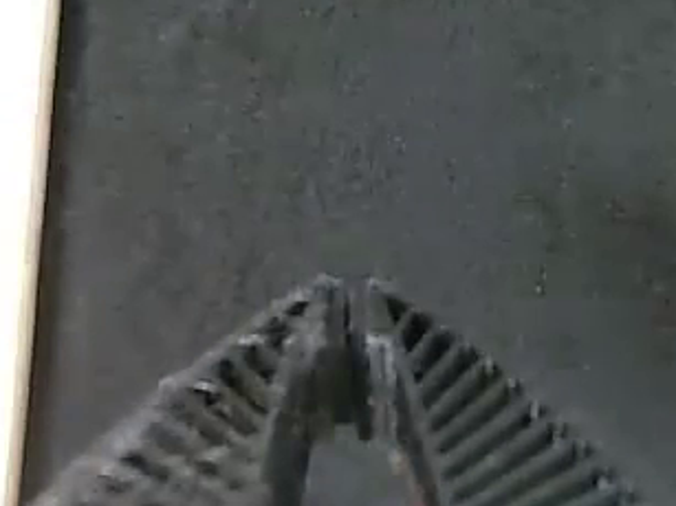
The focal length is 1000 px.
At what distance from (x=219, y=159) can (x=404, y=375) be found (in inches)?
4.24

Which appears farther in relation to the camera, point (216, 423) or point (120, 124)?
point (120, 124)

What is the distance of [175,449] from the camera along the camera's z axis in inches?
4.01

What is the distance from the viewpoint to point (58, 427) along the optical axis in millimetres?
208

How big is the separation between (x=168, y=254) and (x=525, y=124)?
0.261 feet

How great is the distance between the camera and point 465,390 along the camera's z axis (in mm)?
109

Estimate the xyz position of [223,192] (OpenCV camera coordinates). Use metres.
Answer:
(-0.024, -0.013, 0.210)

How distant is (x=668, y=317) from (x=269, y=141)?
91mm

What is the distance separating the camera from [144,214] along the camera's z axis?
0.691 feet

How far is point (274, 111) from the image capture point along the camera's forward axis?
8.32 inches

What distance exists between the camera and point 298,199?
210mm

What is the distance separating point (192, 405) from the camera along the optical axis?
10.8cm

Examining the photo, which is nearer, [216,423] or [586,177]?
[216,423]

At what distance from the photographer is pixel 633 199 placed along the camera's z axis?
20.8 centimetres

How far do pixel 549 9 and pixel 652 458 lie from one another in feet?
0.319

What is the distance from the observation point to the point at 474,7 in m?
0.212

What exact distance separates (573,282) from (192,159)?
8.4 centimetres

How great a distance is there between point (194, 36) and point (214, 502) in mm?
138

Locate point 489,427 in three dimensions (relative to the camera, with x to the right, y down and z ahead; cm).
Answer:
(1.6, 1.8, 10.4)

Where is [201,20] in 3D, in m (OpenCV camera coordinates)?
(-0.029, -0.049, 0.213)

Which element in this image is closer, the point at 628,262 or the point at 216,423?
the point at 216,423
